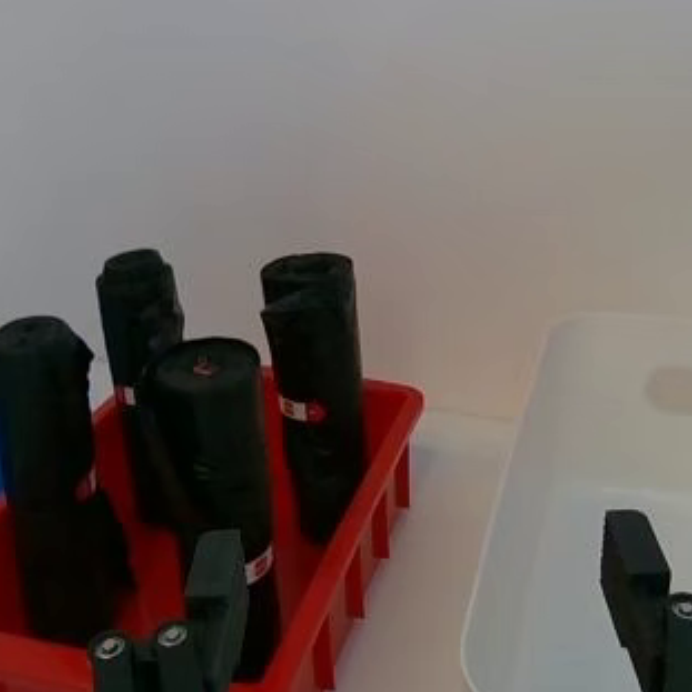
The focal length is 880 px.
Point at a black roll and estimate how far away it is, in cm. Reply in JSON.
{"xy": [310, 294], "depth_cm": 42.4}
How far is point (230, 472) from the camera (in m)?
0.344
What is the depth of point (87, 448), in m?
0.388
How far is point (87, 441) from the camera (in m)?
0.387
